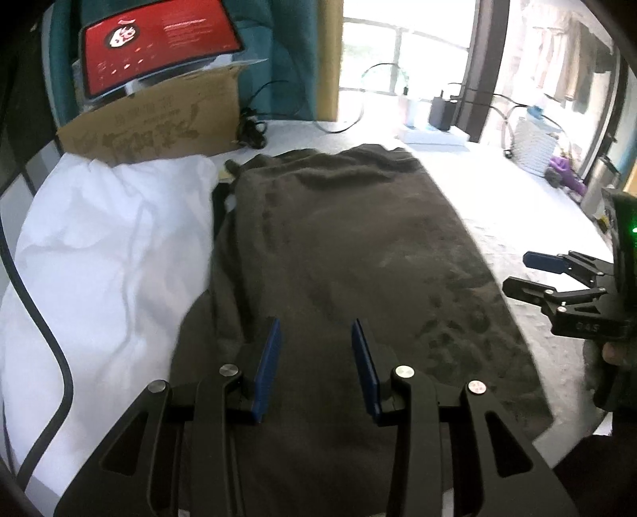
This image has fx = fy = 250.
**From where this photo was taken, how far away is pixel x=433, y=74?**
around 140.9 centimeters

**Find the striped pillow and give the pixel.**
not found

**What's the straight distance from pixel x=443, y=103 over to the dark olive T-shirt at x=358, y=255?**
around 40.1 centimeters

